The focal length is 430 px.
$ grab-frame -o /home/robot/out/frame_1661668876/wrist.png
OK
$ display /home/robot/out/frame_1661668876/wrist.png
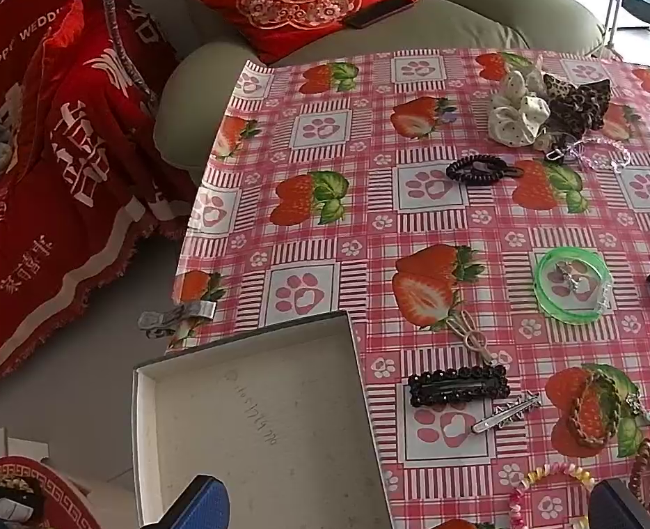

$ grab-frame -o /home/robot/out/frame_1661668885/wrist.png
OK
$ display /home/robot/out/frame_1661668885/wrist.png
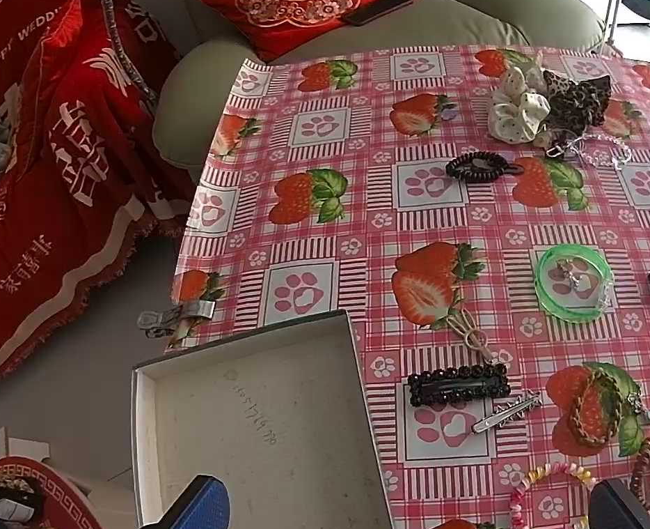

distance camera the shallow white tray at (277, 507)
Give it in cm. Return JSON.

{"result_cm": 29.7}

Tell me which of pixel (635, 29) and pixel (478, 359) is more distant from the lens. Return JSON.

{"result": "pixel (635, 29)"}

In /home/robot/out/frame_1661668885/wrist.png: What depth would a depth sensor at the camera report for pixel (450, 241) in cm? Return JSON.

{"result_cm": 39.3}

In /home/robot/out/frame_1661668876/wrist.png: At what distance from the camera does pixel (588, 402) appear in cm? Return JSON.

{"result_cm": 28.3}

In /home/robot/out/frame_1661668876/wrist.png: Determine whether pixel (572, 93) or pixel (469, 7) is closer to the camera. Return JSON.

{"result": "pixel (572, 93)"}

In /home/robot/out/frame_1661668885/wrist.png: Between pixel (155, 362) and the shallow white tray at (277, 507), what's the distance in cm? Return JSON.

{"result_cm": 17.1}

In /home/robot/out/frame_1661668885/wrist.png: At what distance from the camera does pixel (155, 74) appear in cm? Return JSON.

{"result_cm": 131.2}

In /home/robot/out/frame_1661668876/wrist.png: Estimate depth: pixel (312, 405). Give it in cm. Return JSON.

{"result_cm": 33.8}

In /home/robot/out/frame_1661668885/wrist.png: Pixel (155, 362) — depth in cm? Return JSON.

{"result_cm": 36.8}

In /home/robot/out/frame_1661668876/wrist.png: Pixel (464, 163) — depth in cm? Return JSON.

{"result_cm": 43.9}

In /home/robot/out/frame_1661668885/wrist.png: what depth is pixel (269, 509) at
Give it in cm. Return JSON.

{"result_cm": 29.7}

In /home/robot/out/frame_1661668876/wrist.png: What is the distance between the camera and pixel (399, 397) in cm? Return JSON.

{"result_cm": 32.9}

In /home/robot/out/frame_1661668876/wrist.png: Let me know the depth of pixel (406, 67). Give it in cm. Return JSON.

{"result_cm": 58.6}

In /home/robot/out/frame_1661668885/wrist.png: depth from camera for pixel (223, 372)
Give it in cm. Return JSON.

{"result_cm": 37.3}

